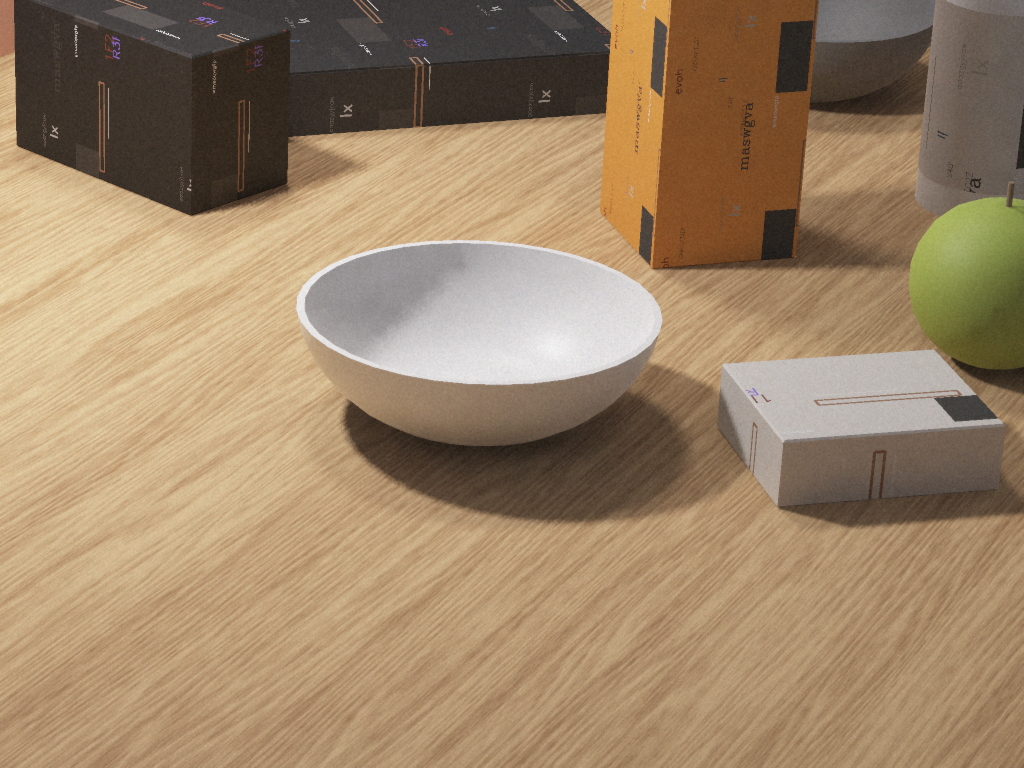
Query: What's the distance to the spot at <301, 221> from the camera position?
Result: 4.6 feet
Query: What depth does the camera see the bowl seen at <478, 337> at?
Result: 4.2 feet
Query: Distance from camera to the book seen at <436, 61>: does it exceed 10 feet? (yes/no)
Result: no
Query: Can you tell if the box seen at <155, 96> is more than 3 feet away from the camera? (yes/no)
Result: yes
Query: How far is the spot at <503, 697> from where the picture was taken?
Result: 3.4 feet
